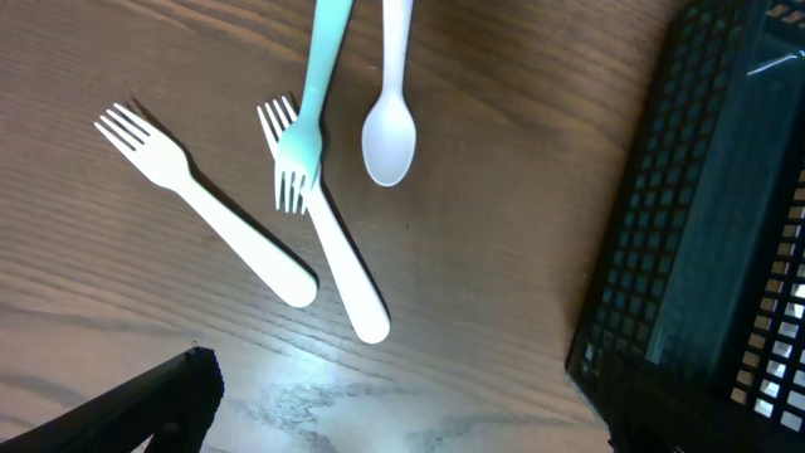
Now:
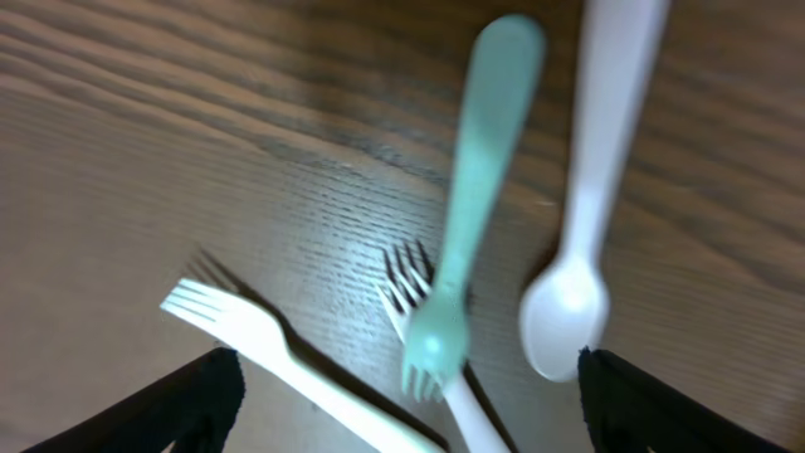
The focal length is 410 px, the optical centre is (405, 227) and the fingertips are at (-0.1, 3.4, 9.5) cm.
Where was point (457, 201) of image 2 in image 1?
[313, 48]
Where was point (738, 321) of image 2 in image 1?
[509, 153]
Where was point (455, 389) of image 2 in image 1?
[314, 196]
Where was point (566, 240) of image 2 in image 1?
[385, 84]
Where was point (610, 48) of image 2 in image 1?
out of view
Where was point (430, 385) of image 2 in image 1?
[296, 195]
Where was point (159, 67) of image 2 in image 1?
out of view
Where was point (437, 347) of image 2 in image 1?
[299, 152]
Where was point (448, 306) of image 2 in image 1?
[307, 121]
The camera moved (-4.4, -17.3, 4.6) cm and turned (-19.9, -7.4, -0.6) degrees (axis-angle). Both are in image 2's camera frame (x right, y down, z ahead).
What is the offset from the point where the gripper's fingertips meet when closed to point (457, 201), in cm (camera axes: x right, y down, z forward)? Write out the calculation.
Same point in image 1: (313, 48)
Lens distortion: small
Without the rotation = (313, 48) rotated by (19.9, 7.4, 0.6) degrees = (355, -155)
Shift in y = -155 − 201 = -356 px
Pixels from centre = -155 − 227 = -382 px
Depth = (focal length × move down − pixels from centre × move ahead) ÷ shift = (410 × (-17.3) − (-382) × 4.6) ÷ (-356) = (-7093 − (-1757.2)) ÷ (-356) = -5335.8 ÷ (-356) = 15.0 cm
Right of the camera = (x − centre x) × depth ÷ focal length = (457 − 405) × 15.0 ÷ 410 = 1.9 cm
Down from the camera = (y − centre y) × depth ÷ focal length = (201 − 227) × 15.0 ÷ 410 = -1.0 cm
Offset = (right, down, depth) − fingertips = (1.9, -1.0, 15.0) − (-0.1, 3.4, 9.5) = (2.0, -4.4, 5.5) cm
Between the fingers? no
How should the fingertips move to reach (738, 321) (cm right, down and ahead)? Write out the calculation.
Same point in image 1: (509, 153)
Lens distortion: small
Without the rotation = (509, 153) rotated by (19.9, 7.4, 0.6) degrees = (589, -17)
Shift in y = -17 − 321 = -338 px
Pixels from centre = -17 − 227 = -244 px
Depth = (focal length × move down − pixels from centre × move ahead) ÷ shift = (410 × (-17.3) − (-244) × 4.6) ÷ (-338) = (-7093 − (-1122.4)) ÷ (-338) = -5970.6 ÷ (-338) = 17.7 cm
Right of the camera ≈ 14.6 cm
Down from the camera ≈ 4.1 cm
Offset = (right, down, depth) − fingertips = (14.6, 4.1, 17.7) − (-0.1, 3.4, 9.5) = (14.7, 0.7, 8.2) cm
Between the fingers? no
